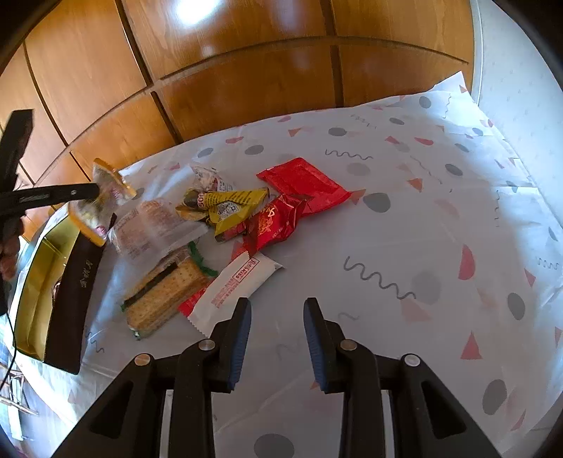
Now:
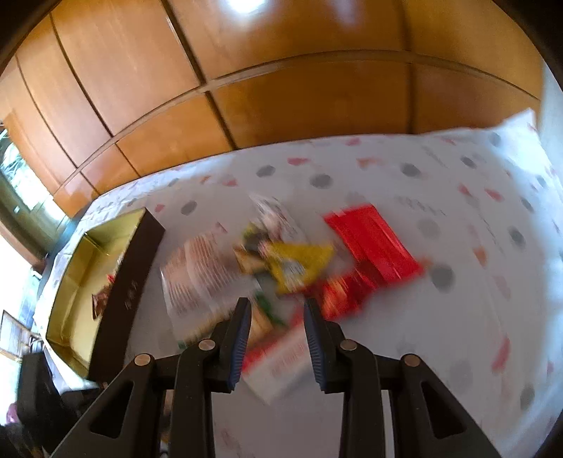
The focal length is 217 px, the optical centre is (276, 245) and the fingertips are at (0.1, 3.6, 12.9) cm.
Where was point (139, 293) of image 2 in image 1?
[94, 273]
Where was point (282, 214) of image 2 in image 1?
[218, 176]
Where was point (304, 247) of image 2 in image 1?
[238, 192]
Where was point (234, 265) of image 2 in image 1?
[178, 218]
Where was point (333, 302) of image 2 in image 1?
[266, 227]
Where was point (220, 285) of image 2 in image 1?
[168, 231]
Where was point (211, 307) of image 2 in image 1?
[162, 249]
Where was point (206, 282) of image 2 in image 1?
[156, 229]
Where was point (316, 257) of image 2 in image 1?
[249, 198]
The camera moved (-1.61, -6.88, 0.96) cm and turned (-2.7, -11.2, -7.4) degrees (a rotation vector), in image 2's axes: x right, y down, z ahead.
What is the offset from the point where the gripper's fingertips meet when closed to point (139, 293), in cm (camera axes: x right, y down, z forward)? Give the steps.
In image 1: (94, 273)
Lens distortion: too large to triangulate
Depth by eye ~ 24.8 cm
Right of the camera ~ -18.6 cm
Down from the camera ~ 6.5 cm
Offset = (right, down, depth) - fingertips = (-18.6, 6.5, 24.8) - (0.1, 3.6, 12.9) = (-18.7, 2.9, 11.9) cm
Between the fingers? no
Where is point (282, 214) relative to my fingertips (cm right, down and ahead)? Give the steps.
In image 1: (218, 176)
Lens distortion: too large to triangulate
Depth by eye ~ 25.2 cm
Right of the camera = (x - centre x) * depth / focal length = (282 - 276) * 25.2 / 217 = 0.7 cm
Down from the camera = (y - centre y) * depth / focal length = (214 - 245) * 25.2 / 217 = -3.6 cm
Offset = (right, down, depth) - fingertips = (0.7, -3.6, 25.2) - (0.1, 3.6, 12.9) = (0.6, -7.2, 12.3) cm
Between the fingers? no
